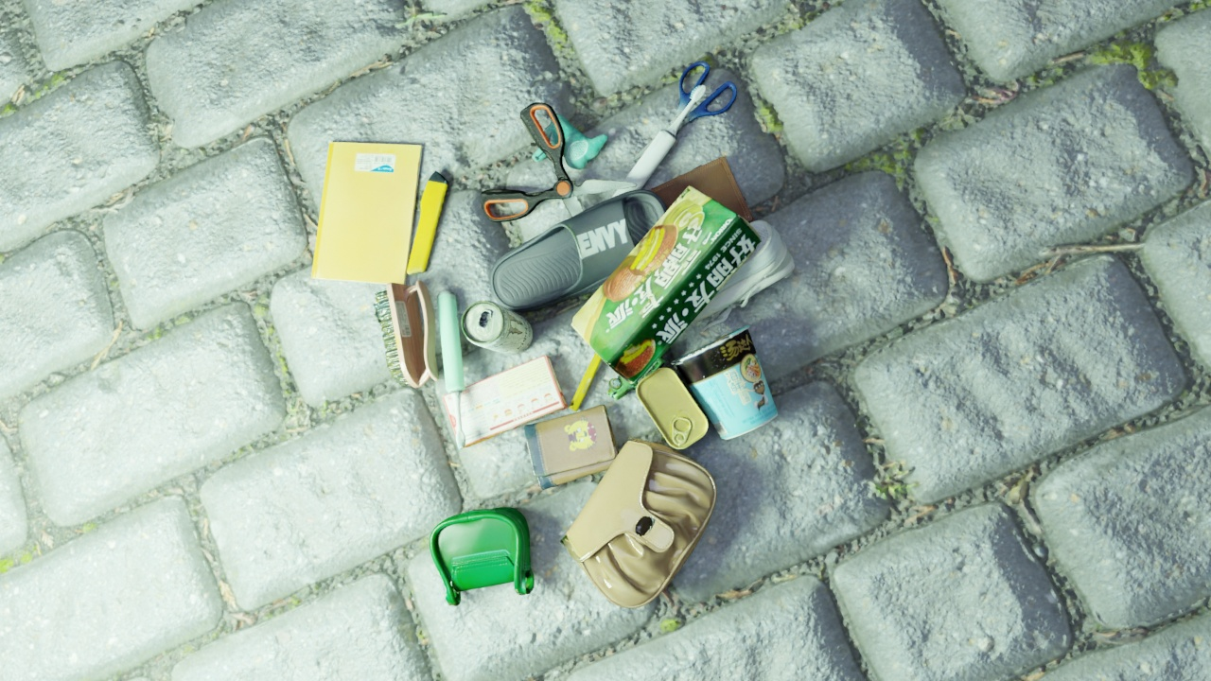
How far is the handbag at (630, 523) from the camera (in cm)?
109.8
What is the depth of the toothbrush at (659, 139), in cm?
117.9
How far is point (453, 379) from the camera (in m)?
1.16
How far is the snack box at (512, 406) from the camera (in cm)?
118.1
